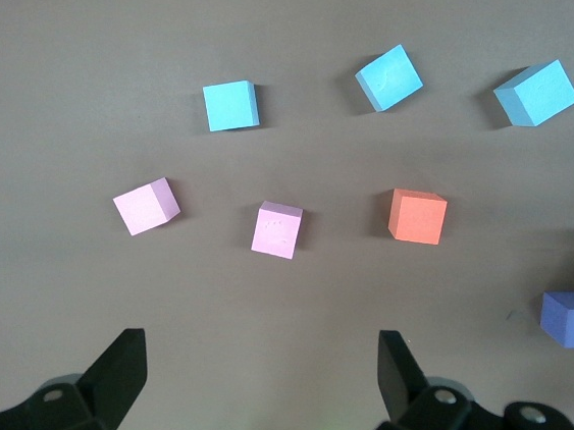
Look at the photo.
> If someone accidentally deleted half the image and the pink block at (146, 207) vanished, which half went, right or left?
left
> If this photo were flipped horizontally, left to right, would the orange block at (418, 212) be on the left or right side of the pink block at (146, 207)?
left
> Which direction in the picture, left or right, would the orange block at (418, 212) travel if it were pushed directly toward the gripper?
left
